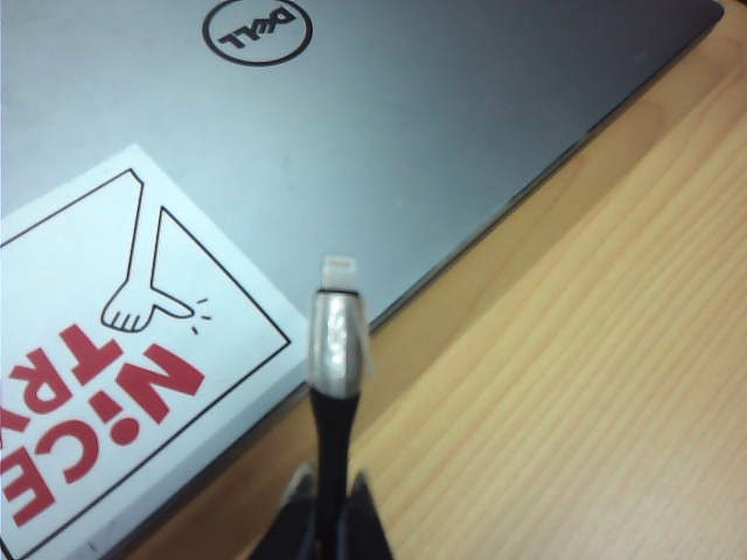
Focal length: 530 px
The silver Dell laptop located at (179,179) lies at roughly 16.3 cm from the camera.
